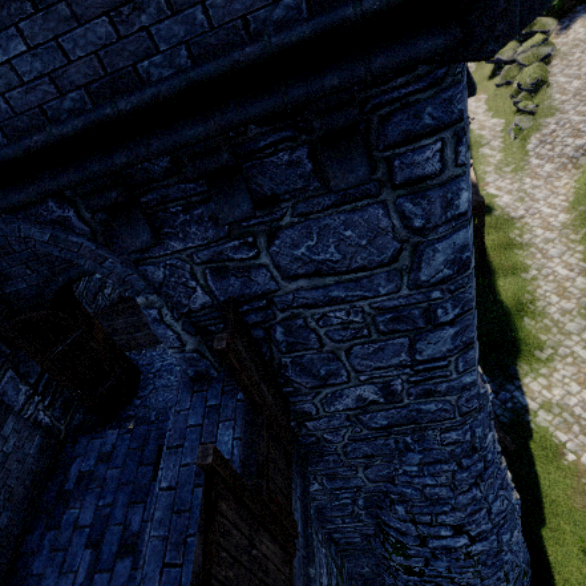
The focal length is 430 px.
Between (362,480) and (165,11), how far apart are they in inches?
294

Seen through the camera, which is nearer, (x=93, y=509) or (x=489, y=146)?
(x=93, y=509)

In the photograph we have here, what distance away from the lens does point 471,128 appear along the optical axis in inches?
1097

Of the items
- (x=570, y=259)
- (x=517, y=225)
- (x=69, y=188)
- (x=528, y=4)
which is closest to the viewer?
(x=528, y=4)

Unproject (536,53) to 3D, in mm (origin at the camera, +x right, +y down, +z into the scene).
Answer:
(14724, -14770, 27868)

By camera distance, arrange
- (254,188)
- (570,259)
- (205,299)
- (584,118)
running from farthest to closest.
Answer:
(584,118)
(570,259)
(205,299)
(254,188)

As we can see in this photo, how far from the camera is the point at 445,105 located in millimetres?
3391

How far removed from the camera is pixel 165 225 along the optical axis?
155 inches

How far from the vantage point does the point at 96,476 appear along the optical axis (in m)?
6.00

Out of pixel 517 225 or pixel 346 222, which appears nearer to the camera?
pixel 346 222

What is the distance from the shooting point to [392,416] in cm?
628

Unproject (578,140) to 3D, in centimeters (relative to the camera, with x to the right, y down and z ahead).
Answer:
(1392, -761, 2276)

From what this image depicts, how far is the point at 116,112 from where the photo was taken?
2688mm

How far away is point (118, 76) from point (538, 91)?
29873 millimetres

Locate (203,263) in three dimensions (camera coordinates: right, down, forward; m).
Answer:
(-0.93, -0.30, 4.28)

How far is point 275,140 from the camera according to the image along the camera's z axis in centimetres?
343

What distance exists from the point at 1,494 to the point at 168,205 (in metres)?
4.78

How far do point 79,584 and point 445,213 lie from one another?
591 centimetres

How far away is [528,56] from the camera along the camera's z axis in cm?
2811

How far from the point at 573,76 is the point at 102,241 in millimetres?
30029

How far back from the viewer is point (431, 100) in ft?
10.9

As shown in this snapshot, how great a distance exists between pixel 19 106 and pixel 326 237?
106 inches

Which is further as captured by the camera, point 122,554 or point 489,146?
point 489,146
